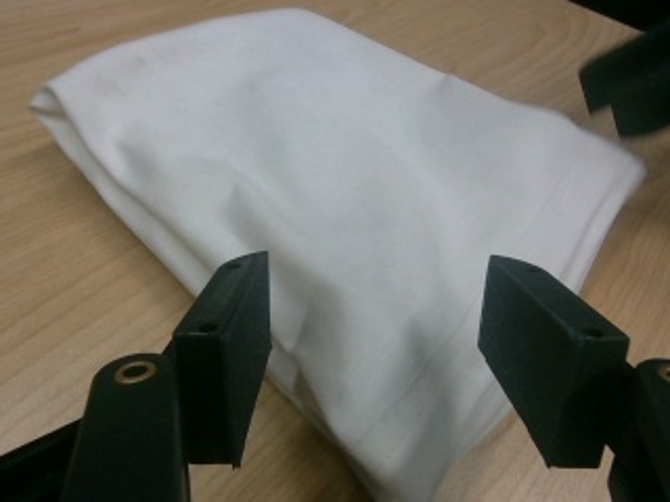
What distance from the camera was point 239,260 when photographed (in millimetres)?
93

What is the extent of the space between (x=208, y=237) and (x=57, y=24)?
0.670ft

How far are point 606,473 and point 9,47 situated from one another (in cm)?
31.0

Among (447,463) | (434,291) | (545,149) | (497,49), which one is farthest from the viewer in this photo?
(497,49)

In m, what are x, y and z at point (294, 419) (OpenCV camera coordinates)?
(-0.011, 0.044, 0.118)

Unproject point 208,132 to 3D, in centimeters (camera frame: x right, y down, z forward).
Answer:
(-4.7, -4.4, 16.9)

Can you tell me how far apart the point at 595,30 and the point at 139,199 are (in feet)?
1.327

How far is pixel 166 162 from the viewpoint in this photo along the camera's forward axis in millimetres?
157

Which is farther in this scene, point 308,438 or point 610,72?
point 610,72

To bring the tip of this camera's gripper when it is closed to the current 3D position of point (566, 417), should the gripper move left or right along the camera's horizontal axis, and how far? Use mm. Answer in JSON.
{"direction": "right", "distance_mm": 26}

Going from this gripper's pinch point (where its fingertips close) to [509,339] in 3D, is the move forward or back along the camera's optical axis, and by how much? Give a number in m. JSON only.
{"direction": "back", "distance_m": 0.029}

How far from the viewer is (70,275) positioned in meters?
0.146

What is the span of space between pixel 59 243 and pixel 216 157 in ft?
0.199

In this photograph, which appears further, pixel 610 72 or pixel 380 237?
pixel 610 72

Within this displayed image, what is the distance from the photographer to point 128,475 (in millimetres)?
49

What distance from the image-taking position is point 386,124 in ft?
0.643

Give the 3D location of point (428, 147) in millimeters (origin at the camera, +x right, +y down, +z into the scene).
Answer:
(39, -44, 192)

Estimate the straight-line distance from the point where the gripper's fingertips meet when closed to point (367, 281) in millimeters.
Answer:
21

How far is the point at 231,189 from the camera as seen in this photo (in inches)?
6.07

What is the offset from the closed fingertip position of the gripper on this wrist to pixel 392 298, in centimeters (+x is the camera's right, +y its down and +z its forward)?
(0.8, 0.6, 1.9)

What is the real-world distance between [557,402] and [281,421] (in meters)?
0.073

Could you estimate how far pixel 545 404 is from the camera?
73 mm

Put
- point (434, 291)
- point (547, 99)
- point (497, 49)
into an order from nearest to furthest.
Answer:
point (434, 291), point (547, 99), point (497, 49)

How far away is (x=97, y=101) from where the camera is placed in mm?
163

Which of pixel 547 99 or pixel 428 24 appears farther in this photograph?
pixel 428 24

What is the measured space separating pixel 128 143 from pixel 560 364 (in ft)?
0.501

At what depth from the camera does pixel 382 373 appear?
0.361ft
